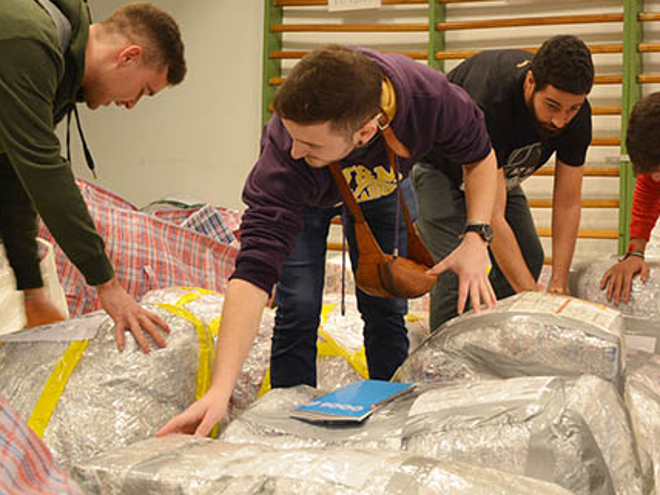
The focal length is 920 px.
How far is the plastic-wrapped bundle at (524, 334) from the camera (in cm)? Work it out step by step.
Edges: (410, 354), (625, 363)
Actual size ≈ 36.5 cm
Size in the image = sqrt((625 - 410)^2 + (363 - 354)^2) = 215 px
Distance = focal length * actual size / size in the image = 920 * 36.5 / 215 = 156.2 cm
